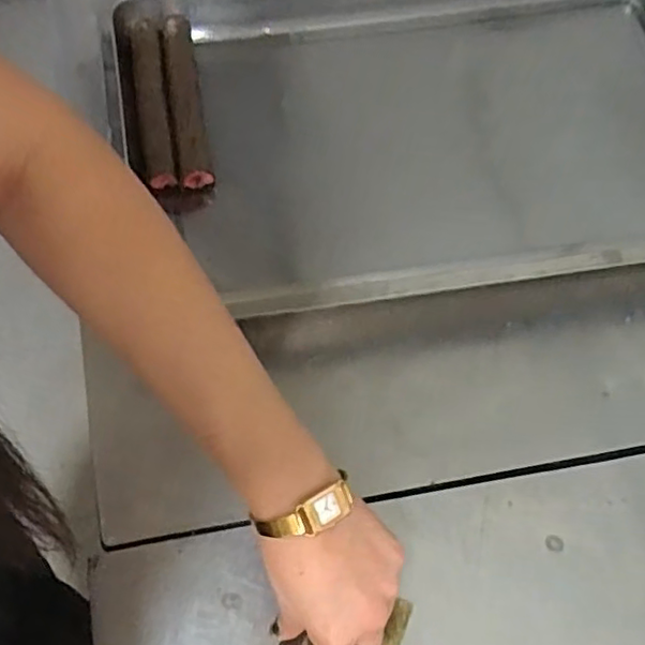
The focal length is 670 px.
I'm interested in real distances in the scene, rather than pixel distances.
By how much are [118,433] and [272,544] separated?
8.37 inches

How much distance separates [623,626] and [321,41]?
1.924 feet

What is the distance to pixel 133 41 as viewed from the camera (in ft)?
2.22

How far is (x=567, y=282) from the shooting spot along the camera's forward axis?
58.9 cm

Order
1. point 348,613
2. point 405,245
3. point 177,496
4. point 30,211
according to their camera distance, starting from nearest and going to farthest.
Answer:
point 30,211, point 348,613, point 177,496, point 405,245

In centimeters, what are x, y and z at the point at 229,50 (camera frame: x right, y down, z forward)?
(-10.3, -27.4, 72.8)

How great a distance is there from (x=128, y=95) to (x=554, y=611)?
582mm

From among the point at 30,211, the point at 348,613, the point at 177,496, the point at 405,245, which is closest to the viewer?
the point at 30,211

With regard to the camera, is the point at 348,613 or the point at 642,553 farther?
the point at 642,553

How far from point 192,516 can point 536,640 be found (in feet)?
0.79

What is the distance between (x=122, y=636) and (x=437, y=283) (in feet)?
1.09

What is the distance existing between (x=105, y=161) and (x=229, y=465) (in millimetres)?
159

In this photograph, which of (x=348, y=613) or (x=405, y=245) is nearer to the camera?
(x=348, y=613)

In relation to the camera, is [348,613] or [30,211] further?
[348,613]

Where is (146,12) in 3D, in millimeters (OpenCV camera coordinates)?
(-181, -302, 693)

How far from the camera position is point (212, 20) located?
28.33 inches

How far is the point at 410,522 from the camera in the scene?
1.495ft

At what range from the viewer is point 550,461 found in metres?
0.49

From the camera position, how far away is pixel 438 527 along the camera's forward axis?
45.9cm

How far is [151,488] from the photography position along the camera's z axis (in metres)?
0.47

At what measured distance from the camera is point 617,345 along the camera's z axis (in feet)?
1.83

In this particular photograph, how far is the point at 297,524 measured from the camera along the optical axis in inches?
13.00

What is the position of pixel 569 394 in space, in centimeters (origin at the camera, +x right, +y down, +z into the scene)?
(18.2, 6.0, 53.1)
